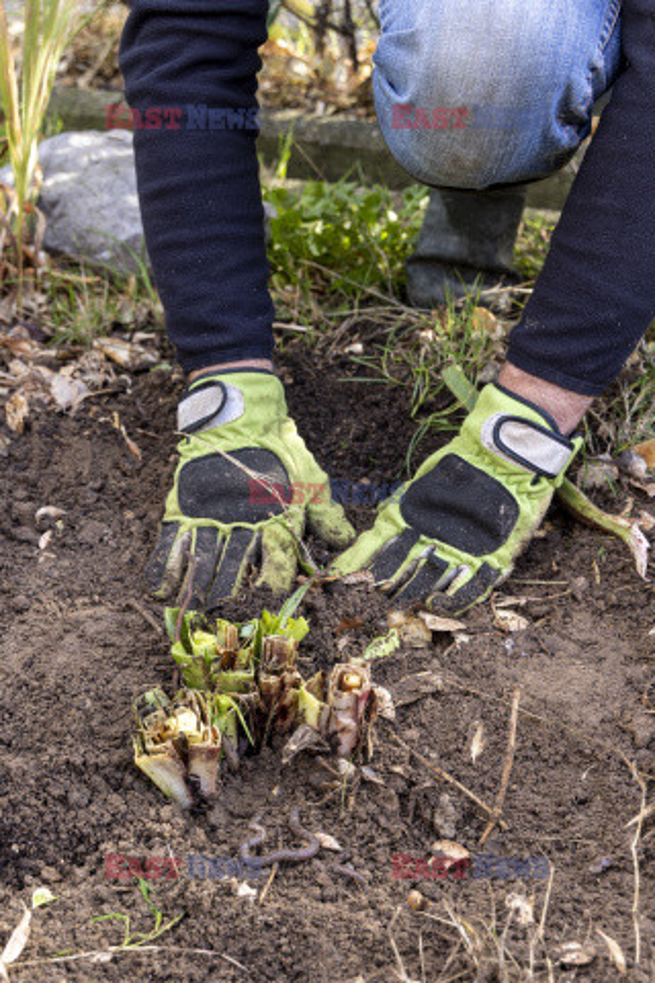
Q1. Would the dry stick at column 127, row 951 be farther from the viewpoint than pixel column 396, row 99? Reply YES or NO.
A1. NO

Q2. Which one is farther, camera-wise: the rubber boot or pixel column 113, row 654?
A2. rubber boot

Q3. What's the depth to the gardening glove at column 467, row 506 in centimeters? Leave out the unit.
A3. 123

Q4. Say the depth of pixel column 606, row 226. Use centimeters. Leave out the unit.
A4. 117

